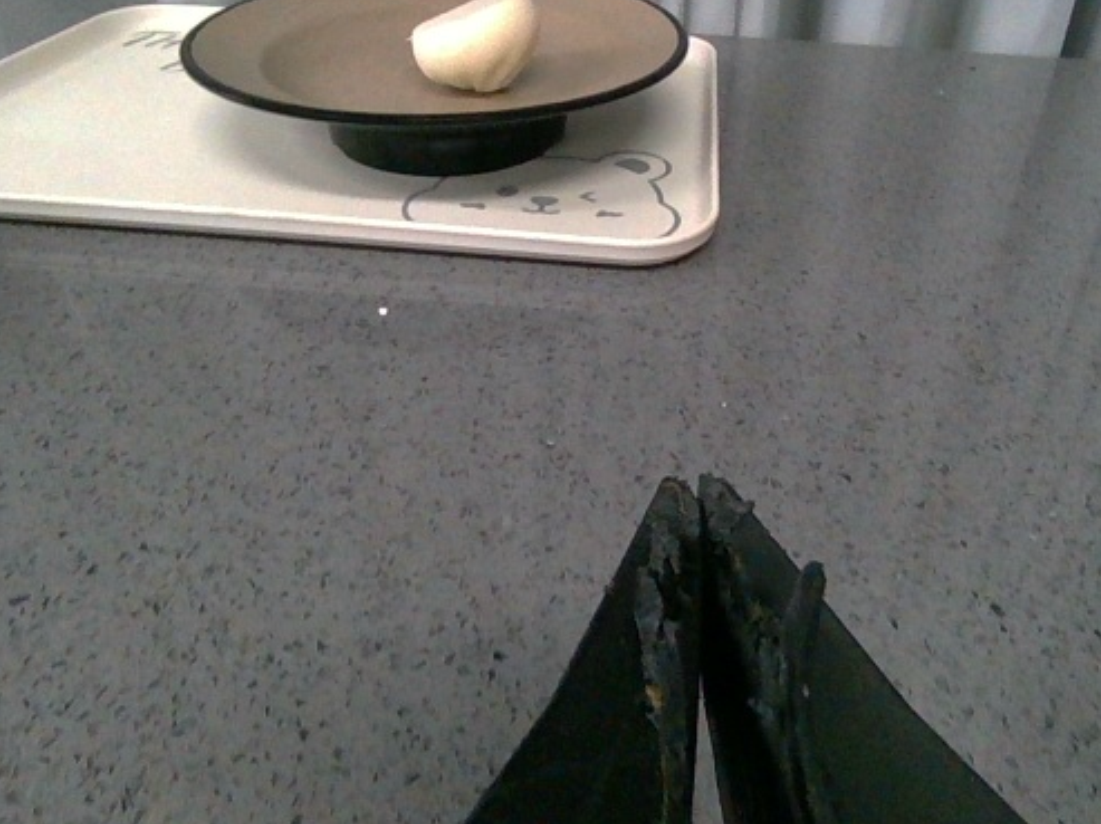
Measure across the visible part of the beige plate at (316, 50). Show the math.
Real span ≈ 22.1 cm
Opposite edges: (184, 46), (686, 46)
Span in the image = 686 − 184 = 502 px
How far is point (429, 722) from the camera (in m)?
0.178
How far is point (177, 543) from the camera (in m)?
0.216
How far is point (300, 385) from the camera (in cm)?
27.1
